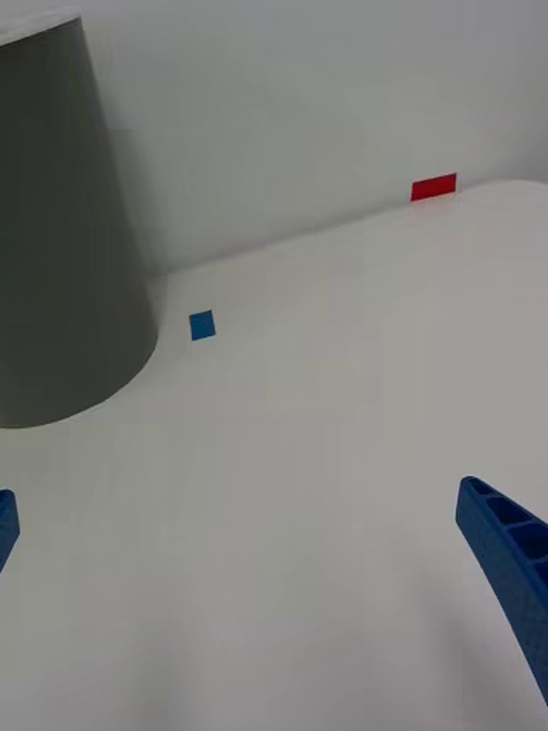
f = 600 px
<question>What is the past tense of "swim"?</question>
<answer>Swam</answer>
<question>Taking depth into account, what's the distance between the spot at pixel column 218, row 572 and the gray bin near column 11, row 251 in millimeters?</question>
<answer>Approx. 206 mm</answer>
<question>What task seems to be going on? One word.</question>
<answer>Grasping</answer>
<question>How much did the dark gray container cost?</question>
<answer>The photo doesn't show what it cost.</answer>
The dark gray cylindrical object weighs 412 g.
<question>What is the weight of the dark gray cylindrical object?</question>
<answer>It weighs 412 g.</answer>
<question>From where this photo was taken, how far away is the spot at pixel column 475, row 11 in millimeters?</question>
<answer>Approx. 478 mm</answer>
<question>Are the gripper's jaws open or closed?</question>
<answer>Open</answer>
